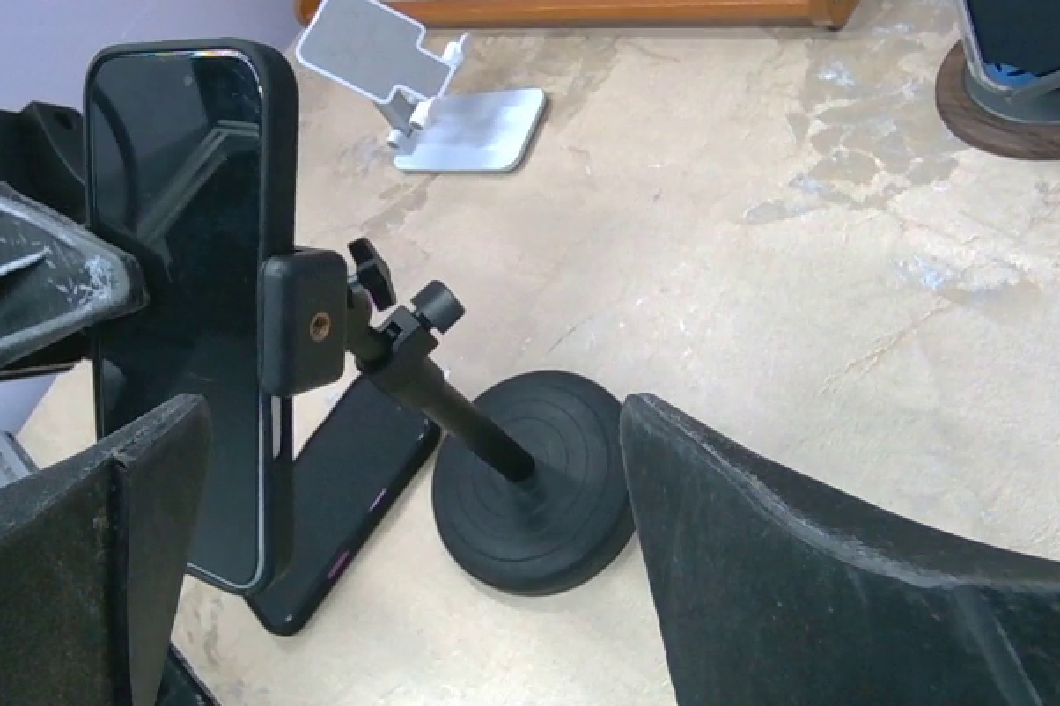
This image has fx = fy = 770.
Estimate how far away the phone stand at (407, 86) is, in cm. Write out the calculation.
Physical size ≈ 16.1 cm
Endpoints: (306, 28), (525, 155)
Size in the image = √((525 - 306)² + (155 - 28)²) = 253 px
Depth = focal length × physical size / size in the image = 770 × 16.1 / 253 = 49.0 cm
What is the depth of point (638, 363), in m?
0.385
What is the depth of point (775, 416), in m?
0.336
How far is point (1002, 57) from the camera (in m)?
0.288
